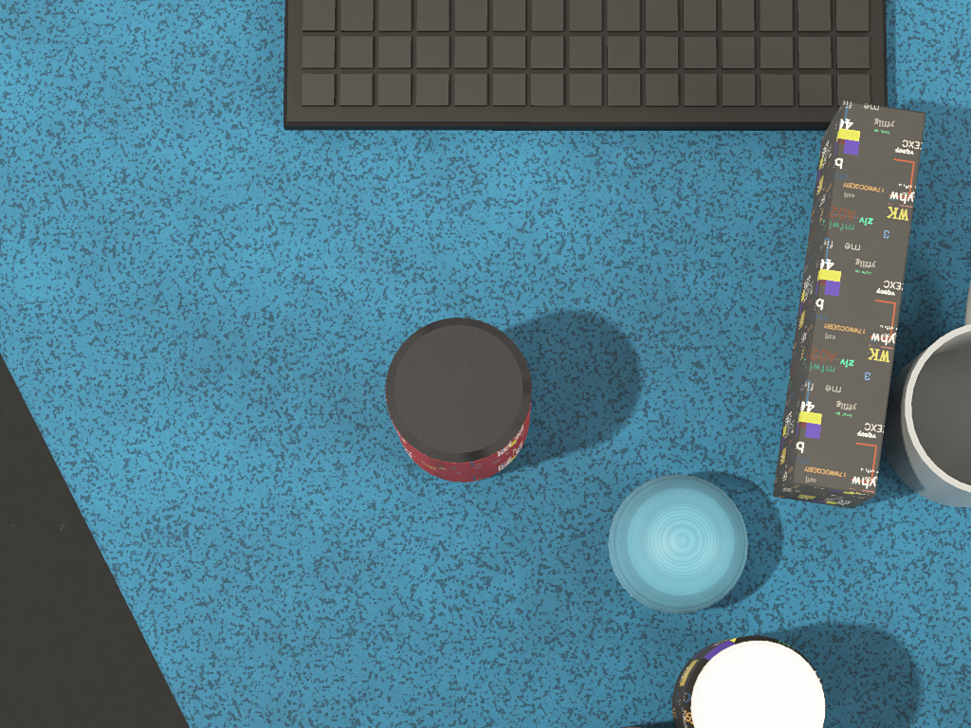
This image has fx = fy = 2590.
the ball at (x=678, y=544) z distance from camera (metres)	1.21
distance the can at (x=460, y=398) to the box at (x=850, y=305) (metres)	0.19
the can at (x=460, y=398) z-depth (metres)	1.16
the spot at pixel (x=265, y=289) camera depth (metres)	1.29
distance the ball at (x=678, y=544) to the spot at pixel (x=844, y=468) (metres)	0.08
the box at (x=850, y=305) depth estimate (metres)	1.20
